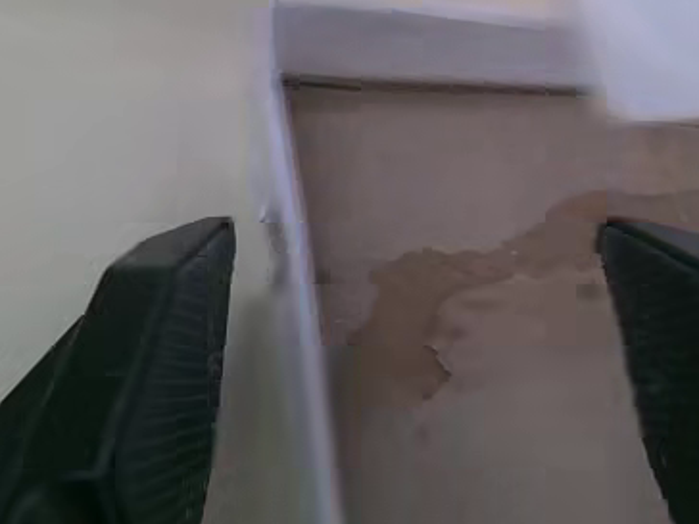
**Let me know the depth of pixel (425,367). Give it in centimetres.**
About 11.3 centimetres from the camera.

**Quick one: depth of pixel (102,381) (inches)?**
Estimated at 2.6 inches.

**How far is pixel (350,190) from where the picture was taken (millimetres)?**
The depth is 124 millimetres.

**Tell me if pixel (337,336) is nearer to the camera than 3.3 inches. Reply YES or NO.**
NO

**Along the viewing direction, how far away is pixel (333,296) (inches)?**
4.5 inches or so.

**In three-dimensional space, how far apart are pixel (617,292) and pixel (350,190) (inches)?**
Close to 1.8 inches.

